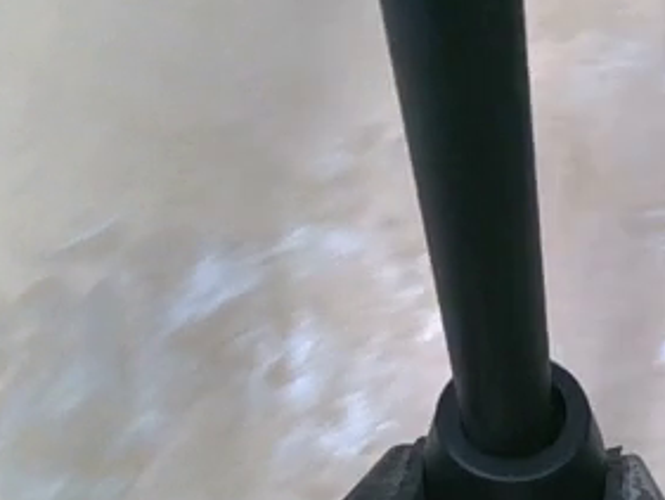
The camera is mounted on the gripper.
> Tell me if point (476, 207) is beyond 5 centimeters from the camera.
Yes
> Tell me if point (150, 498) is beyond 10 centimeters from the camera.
Yes
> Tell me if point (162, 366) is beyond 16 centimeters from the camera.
Yes
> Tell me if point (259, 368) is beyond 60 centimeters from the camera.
No
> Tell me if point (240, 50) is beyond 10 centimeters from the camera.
Yes
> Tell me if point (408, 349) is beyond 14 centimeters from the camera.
Yes
